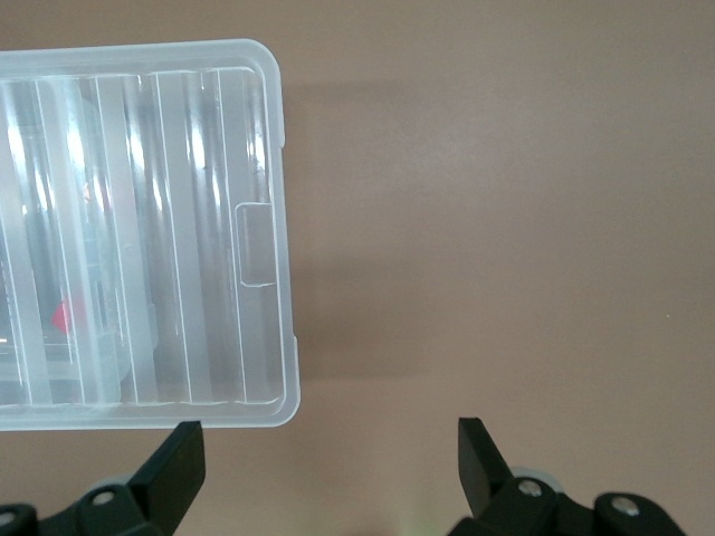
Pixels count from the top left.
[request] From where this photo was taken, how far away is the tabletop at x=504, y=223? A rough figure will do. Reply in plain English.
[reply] From the viewpoint of this photo, the tabletop at x=504, y=223 is 0.60 metres away.
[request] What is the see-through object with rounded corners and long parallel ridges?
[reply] It is a translucent plastic container.
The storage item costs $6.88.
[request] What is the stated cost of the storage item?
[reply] $6.88
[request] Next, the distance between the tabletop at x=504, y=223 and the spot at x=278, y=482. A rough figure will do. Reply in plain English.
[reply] The spot at x=278, y=482 lies at a distance from the tabletop at x=504, y=223 of about 0.52 metres.
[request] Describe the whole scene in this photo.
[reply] A translucent plastic container with a ridged surface sits on the left side of a plain brown surface. Two black gripper fingers with metal screws reach in from the bottom edge. The right side of the surface is mostly empty.
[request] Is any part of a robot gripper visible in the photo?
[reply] Yes, parts of a black gripper are visible along the bottom edge.
